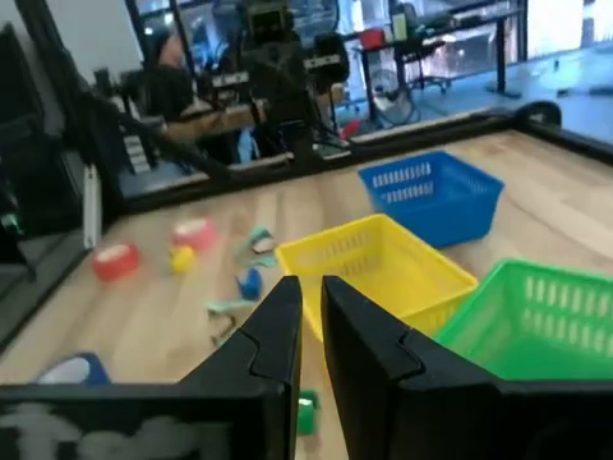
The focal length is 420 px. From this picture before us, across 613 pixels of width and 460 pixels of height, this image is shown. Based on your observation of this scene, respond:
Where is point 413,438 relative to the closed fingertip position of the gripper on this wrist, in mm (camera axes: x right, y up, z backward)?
(12, -13, 48)

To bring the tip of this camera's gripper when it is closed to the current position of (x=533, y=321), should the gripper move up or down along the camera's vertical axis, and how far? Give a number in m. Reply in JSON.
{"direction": "down", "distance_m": 0.045}

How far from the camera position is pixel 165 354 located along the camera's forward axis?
0.371 metres

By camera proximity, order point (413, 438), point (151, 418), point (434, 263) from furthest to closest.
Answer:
point (434, 263) → point (413, 438) → point (151, 418)

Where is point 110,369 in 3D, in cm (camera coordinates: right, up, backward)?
(-17.9, -12.7, -36.7)

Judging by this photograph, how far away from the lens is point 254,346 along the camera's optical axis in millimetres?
69

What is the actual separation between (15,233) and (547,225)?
867mm

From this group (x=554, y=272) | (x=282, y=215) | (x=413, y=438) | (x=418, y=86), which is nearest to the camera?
(x=413, y=438)

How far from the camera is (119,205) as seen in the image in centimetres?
74.1

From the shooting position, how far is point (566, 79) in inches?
151.68

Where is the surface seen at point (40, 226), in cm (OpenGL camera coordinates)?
(-52.1, 0.6, -77.6)

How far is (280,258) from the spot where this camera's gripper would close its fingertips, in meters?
0.275

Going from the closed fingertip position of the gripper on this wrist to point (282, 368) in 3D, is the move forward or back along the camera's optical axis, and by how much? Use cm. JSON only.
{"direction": "back", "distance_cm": 4.6}

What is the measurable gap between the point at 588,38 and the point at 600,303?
4.857m

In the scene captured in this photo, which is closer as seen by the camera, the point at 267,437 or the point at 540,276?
the point at 267,437

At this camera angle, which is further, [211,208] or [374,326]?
[211,208]

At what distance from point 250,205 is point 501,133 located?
44.6 cm

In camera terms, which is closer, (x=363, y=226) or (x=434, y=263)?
(x=434, y=263)

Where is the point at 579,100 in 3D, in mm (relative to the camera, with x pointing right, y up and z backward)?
(2274, 1085, -3592)

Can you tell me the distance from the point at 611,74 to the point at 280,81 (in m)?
4.285

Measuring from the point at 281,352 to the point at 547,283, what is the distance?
0.275 meters

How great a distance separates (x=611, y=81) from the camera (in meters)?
3.571

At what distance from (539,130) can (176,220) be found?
59.5 centimetres

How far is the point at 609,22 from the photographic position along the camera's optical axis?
396.0 centimetres

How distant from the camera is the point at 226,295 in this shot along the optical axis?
442 mm

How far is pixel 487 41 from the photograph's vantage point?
402.2cm

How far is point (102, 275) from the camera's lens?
21.06 inches
